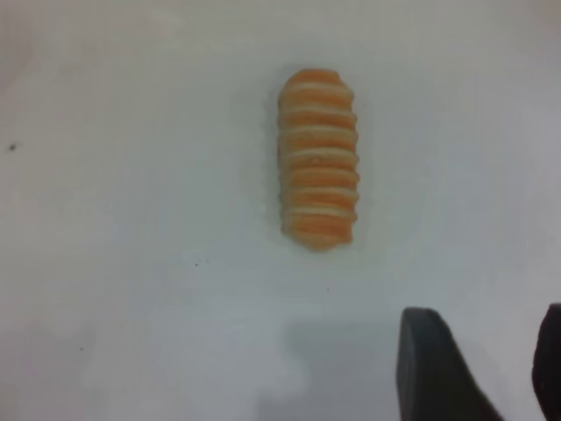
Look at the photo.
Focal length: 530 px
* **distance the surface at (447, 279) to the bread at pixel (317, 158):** 0.145 meters
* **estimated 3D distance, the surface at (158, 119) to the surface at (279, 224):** 0.136 meters
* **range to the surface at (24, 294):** 0.413 meters
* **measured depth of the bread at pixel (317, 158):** 0.407 meters
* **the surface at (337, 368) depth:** 0.411 meters
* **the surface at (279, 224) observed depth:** 0.436 meters
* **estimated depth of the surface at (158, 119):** 0.452 meters
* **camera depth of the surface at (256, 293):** 0.422 meters
